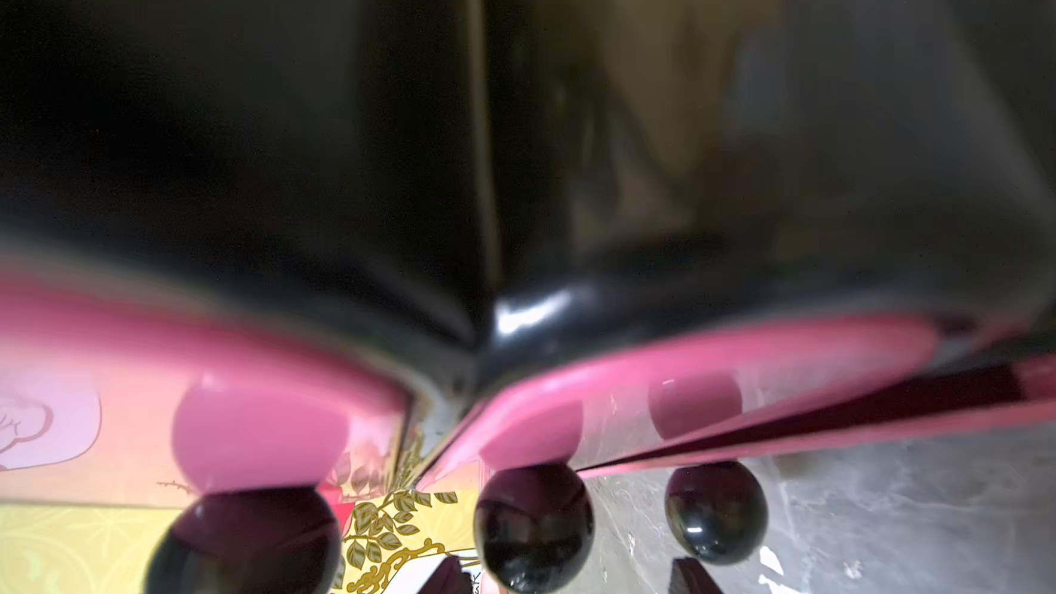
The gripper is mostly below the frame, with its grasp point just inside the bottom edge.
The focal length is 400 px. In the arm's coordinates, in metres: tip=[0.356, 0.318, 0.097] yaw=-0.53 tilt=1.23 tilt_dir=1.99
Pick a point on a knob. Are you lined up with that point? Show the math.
Knob: pixel (245, 562)
Going straight down, the gripper lands at: (763, 541)
Gap right in the image ≈ -0.006 m
Gap up in the image ≈ 0.010 m (measured in the arm's xy plane; from this camera angle, the point appears below the landing spot)
Image right, in the arm's axes = (cos(yaw), sin(yaw)) = (cos(-0.53), sin(-0.53)) = (0.863, -0.506)
Image up, in the arm's axes = (-sin(yaw), cos(yaw)) = (0.506, 0.863)
Move = gap right · image right + gap up · image up = -0.006 · (0.863, -0.506) + 0.010 · (0.506, 0.863) = (0.000, 0.012) m
New position = tip + move = (0.356, 0.318) + (0.000, 0.012) = (0.356, 0.330) m
Distance to move = √(0.000² + 0.012²) = 0.012 m
Lined up (within 0.02 m)? 0.012 < 0.02, so yes
